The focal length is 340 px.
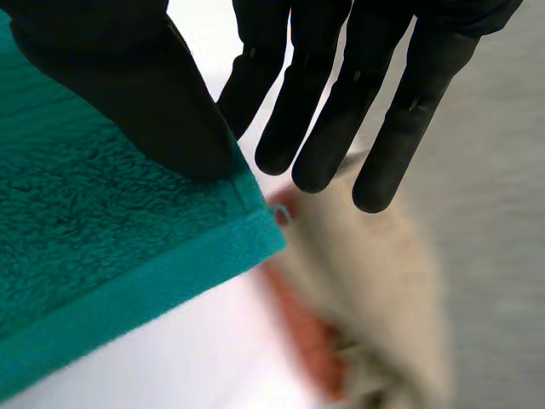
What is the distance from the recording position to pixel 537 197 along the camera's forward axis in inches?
21.32

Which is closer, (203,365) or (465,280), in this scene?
(203,365)

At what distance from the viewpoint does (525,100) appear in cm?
50.5

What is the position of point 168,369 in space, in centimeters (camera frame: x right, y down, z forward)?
(-6.9, 11.3, 22.5)

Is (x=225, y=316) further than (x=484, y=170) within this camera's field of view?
No

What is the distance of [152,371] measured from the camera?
216 millimetres

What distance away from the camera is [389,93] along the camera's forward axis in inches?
22.99

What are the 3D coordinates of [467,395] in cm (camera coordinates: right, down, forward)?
(43.0, 42.2, 72.3)

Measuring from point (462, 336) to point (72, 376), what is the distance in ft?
2.397

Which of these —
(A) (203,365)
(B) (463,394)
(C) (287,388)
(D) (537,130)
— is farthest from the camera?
(B) (463,394)

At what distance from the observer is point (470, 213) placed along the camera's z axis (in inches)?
23.40

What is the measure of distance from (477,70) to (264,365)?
529 millimetres

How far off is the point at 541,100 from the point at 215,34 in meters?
0.484

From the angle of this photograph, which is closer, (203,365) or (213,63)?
(203,365)

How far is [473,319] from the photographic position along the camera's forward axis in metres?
0.658

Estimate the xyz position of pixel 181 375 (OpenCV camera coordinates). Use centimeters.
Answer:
(-6.1, 12.1, 23.2)

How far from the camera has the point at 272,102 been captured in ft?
1.541

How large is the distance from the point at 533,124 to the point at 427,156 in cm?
15.6

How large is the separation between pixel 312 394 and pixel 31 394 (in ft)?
0.872

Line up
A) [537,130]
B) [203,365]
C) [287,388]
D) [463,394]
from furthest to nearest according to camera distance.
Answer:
[463,394], [537,130], [287,388], [203,365]

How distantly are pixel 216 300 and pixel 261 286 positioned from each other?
5.6cm

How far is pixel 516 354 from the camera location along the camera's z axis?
0.644 metres

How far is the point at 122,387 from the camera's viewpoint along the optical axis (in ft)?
0.651
